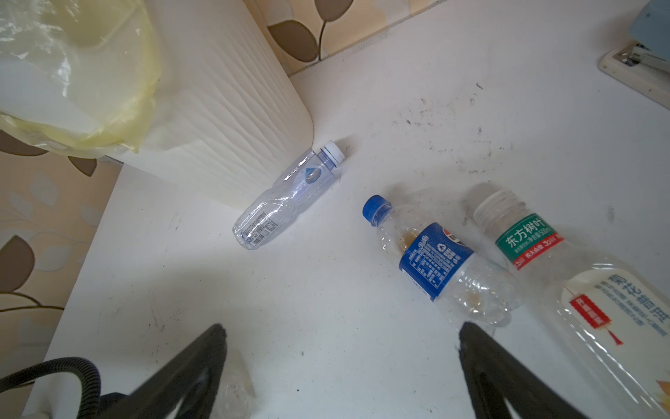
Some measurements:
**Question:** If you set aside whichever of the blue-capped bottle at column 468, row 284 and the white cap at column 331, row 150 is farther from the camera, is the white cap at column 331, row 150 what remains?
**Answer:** no

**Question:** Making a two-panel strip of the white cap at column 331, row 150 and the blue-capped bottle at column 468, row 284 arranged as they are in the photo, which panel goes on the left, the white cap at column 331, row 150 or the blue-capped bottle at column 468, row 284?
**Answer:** the white cap

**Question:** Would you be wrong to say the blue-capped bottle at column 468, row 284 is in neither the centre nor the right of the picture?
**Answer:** yes

